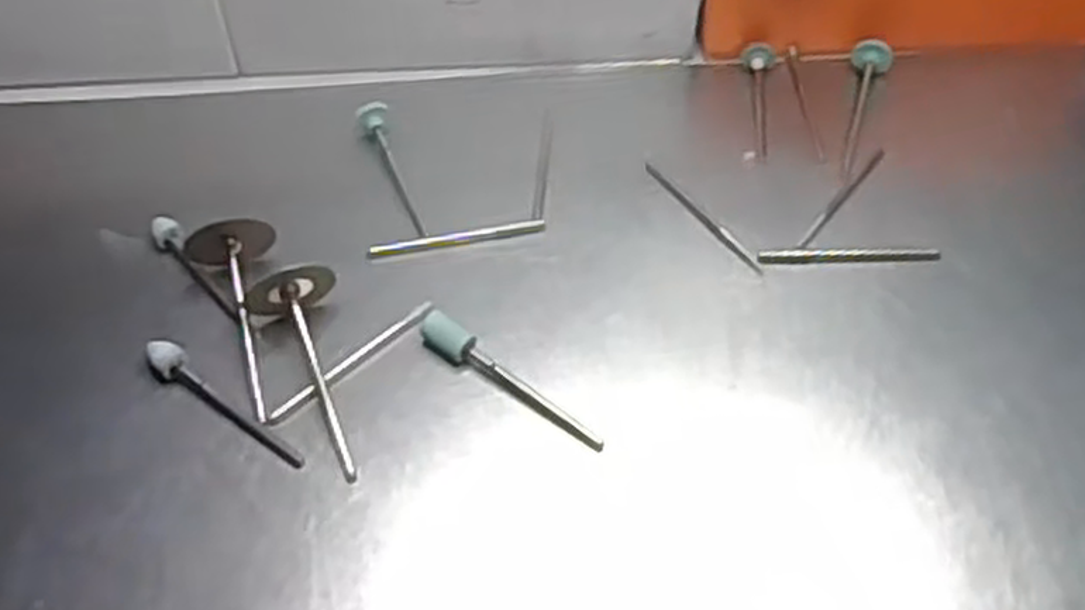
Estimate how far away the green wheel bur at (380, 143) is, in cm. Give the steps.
Edges: (374, 101), (416, 237)
Actual size ~ 3.6 cm
Size in pixels = sqrt((416 - 374)**2 + (237 - 101)**2) = 142 px
Focal length ~ 1090 px
Depth = focal length * actual size / size in pixels = 1090 * 3.6 / 142 = 27.6 cm
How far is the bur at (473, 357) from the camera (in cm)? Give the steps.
Edges: (422, 320), (597, 451)
Actual size ~ 4.8 cm
Size in pixels = sqrt((597 - 422)**2 + (451 - 320)**2) = 219 px
Depth = focal length * actual size / size in pixels = 1090 * 4.8 / 219 = 23.9 cm
